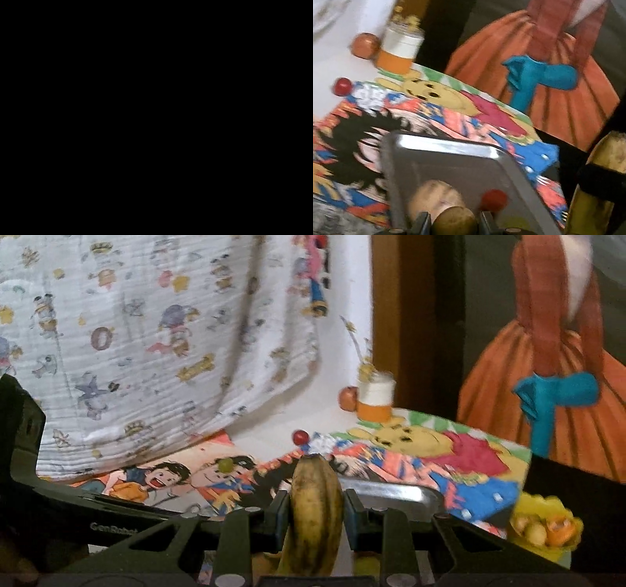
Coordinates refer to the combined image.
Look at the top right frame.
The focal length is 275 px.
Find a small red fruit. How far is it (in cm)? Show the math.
Location: (493, 198)
Edge pixels: (481, 197), (506, 205)
Size in pixels = sqrt((506 - 481)**2 + (205 - 197)**2) = 26 px
Actual size ~ 3.1 cm
Distance from the camera = focal length * actual size / size in pixels = 275 * 3.1 / 26 = 32.8 cm
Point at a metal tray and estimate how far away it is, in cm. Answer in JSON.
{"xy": [448, 152], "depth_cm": 39.2}
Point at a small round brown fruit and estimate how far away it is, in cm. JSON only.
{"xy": [453, 227], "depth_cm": 13.3}
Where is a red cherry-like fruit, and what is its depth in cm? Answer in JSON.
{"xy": [341, 86], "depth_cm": 39.9}
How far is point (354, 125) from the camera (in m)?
0.36
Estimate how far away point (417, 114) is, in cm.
43.2
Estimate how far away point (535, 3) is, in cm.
73.8
